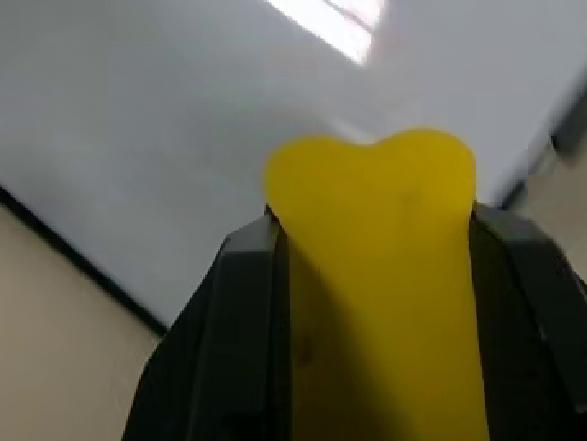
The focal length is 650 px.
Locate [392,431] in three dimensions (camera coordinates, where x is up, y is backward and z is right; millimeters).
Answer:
(-28, -87, 13)

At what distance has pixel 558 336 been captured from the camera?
6.7 cm

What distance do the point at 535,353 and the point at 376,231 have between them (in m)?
0.032

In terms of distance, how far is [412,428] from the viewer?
8.7 centimetres

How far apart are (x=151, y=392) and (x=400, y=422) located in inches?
1.42

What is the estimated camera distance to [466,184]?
0.317 ft

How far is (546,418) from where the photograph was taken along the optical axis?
0.067m

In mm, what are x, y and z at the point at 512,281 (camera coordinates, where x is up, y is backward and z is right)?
(-7, -76, 26)

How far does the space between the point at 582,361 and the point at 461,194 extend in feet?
0.118

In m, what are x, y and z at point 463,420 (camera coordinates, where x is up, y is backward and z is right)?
(-0.026, -0.086, 0.022)

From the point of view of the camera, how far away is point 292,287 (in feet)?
0.306

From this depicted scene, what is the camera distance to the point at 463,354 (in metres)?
0.089

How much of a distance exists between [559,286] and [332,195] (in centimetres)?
3.6

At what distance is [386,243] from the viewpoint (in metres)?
0.094

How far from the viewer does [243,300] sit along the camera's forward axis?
0.073 metres

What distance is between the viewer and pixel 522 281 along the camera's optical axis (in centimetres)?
7.3
